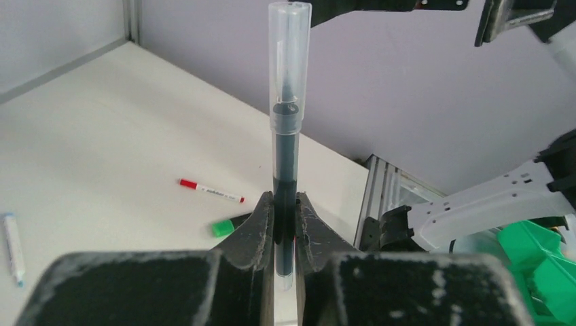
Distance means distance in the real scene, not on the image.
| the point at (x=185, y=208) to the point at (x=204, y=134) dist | 18.8 centimetres. |
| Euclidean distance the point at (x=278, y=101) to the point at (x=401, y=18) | 60.0 centimetres. |
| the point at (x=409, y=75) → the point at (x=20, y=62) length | 77.2 centimetres. |
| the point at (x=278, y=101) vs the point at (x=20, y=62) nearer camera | The point at (x=278, y=101). |
